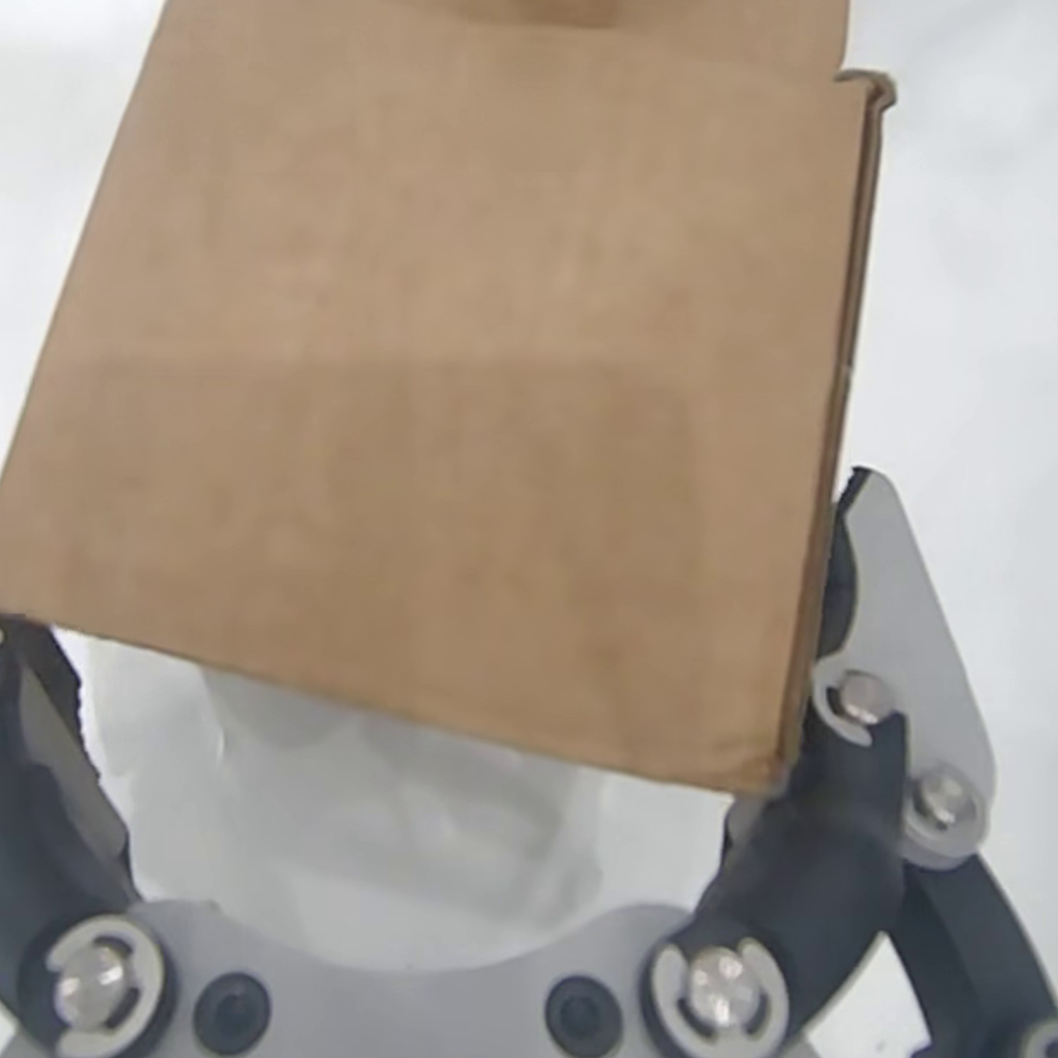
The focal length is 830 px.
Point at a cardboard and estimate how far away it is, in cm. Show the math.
Location: (440, 385)
Edges: (91, 218), (844, 385)
Size in the image = √((844 - 91)² + (385 - 218)²) = 771 px
Real size ≈ 8.1 cm
Distance from the camera = focal length · real size / size in the image = 830 · 8.1 / 771 = 8.7 cm
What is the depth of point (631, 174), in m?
0.088
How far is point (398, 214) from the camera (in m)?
0.088
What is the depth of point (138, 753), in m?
0.149
